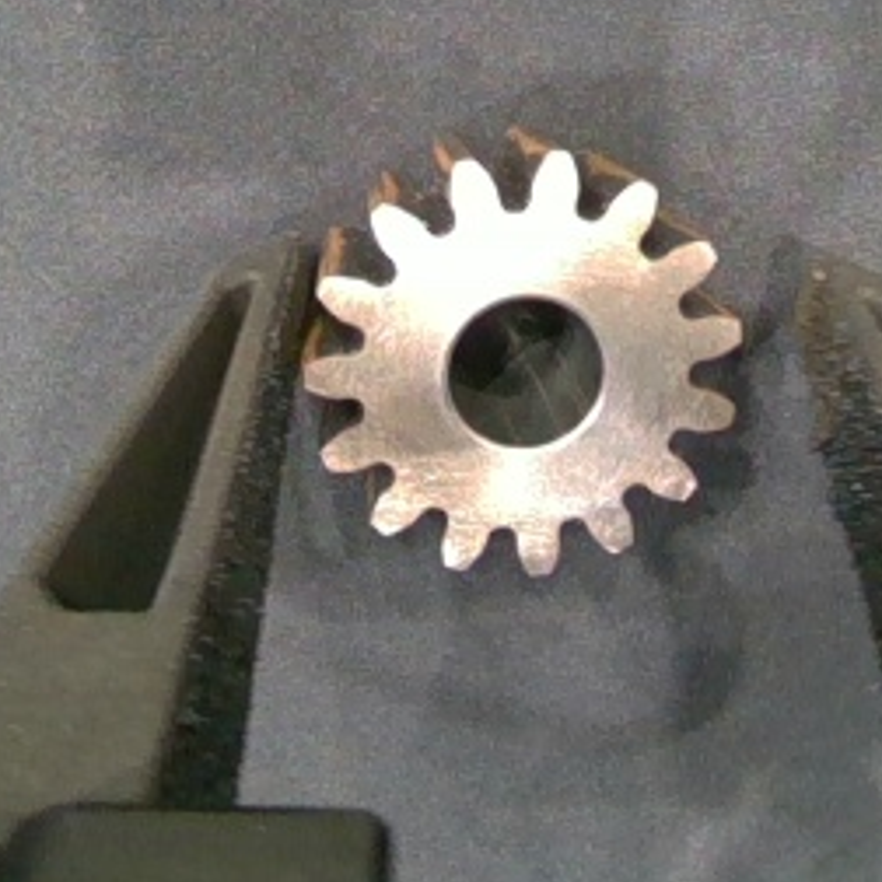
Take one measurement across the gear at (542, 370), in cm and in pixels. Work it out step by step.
Physical size ≈ 3.9 cm
Opposite edges: (322, 260), (669, 434)
Apparent size = sqrt((669 - 322)^2 + (434 - 260)^2) = 388 px
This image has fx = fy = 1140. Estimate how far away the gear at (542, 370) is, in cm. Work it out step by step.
Depth = focal length * physical size / apparent size = 1140 * 3.9 / 388 = 11.5 cm
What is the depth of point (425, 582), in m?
0.140
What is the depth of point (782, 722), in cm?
15.1
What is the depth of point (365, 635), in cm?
14.1
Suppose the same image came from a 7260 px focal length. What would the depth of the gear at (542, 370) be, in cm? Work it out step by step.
Depth = focal length * physical size / apparent size = 7260 * 3.9 / 388 = 73.0 cm
